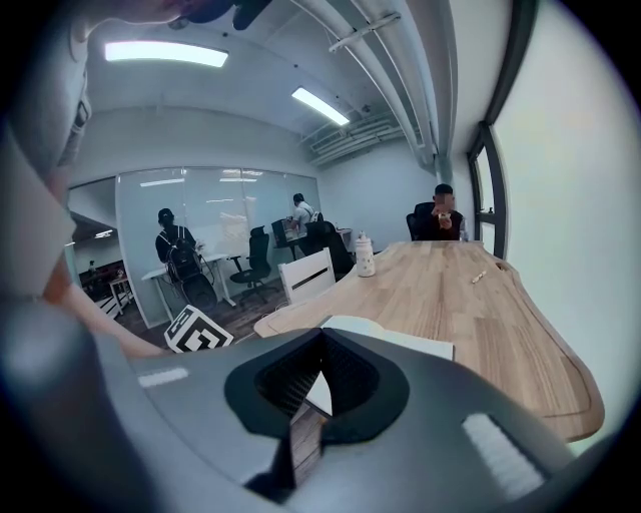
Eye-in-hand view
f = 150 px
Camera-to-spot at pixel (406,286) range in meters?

0.5

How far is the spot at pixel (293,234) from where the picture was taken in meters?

3.0

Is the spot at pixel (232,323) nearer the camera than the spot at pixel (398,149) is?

Yes.

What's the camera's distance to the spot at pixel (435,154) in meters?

1.9

